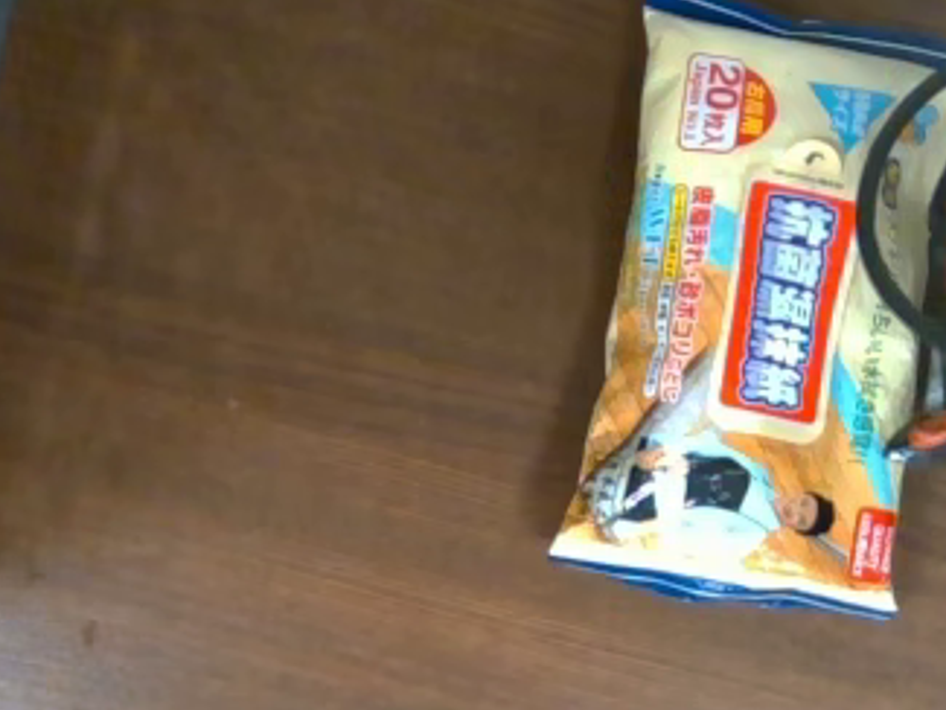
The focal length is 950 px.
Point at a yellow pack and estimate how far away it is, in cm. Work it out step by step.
Pixel: (734, 507)
Endpoints: (720, 597), (819, 23)
Apparent span = √((819 − 720)² + (597 − 23)²) = 582 px
Physical span ≈ 22.3 cm
Distance = focal length × physical span / apparent span = 950 × 22.3 / 582 = 36.4 cm
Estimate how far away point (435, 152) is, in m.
0.378
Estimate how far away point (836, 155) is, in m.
0.352
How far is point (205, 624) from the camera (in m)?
0.377
